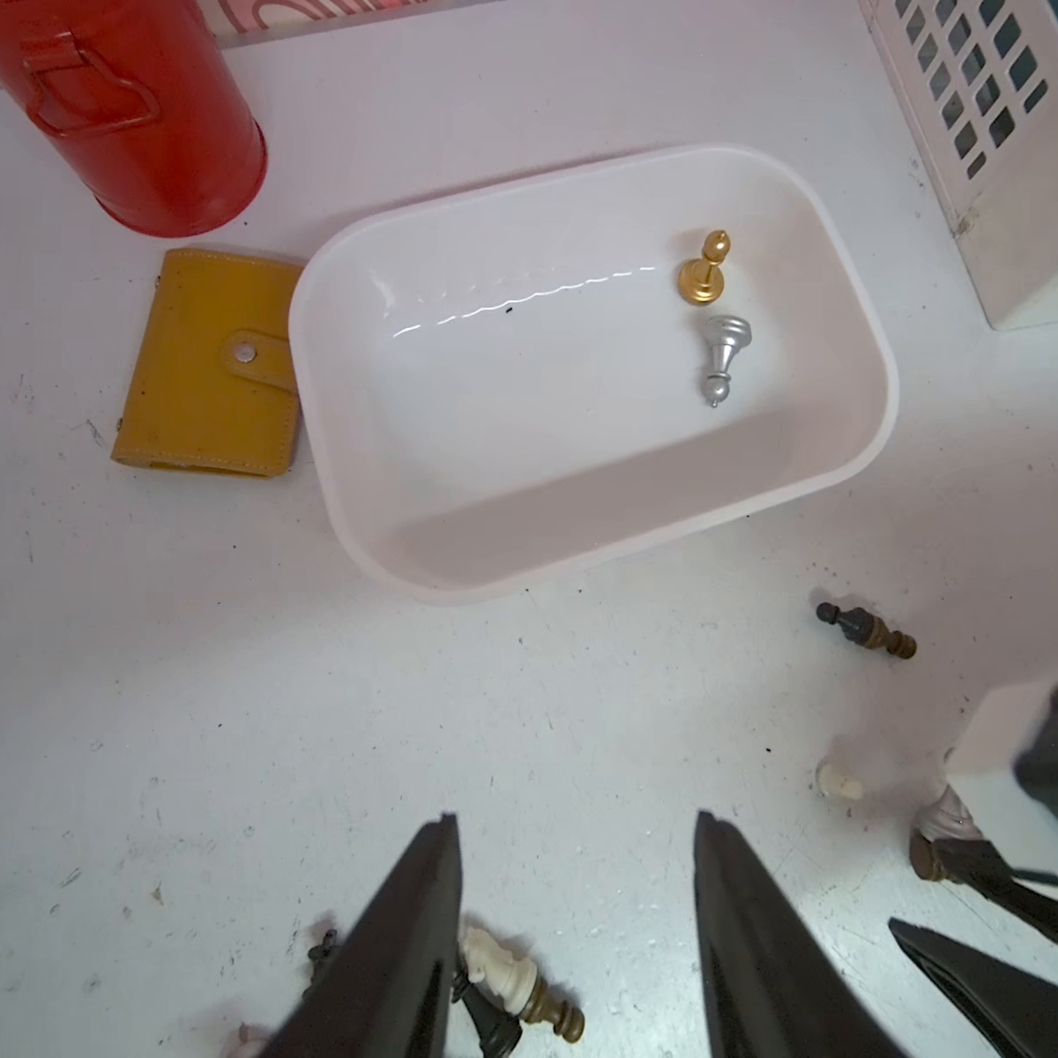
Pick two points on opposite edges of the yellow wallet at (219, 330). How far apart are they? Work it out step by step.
Actual size ≈ 10.7 cm
Edges: (200, 471), (230, 254)
Apparent size = √((230 - 200)² + (471 - 254)²) = 219 px
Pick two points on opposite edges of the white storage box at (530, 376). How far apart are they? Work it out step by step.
Actual size ≈ 25.1 cm
Edges: (310, 441), (858, 281)
Apparent size = √((858 - 310)² + (441 - 281)²) = 571 px
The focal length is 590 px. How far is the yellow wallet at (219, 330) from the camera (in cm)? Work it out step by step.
Depth = focal length × actual size / apparent size = 590 × 10.7 / 219 = 28.8 cm
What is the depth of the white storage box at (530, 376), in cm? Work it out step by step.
Depth = focal length × actual size / apparent size = 590 × 25.1 / 571 = 25.9 cm
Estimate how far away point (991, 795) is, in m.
0.146
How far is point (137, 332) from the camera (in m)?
0.302
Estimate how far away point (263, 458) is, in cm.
27.8
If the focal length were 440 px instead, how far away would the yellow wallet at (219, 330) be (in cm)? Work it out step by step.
Depth = focal length × actual size / apparent size = 440 × 10.7 / 219 = 21.5 cm
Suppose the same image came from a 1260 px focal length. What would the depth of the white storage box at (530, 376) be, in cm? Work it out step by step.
Depth = focal length × actual size / apparent size = 1260 × 25.1 / 571 = 55.4 cm
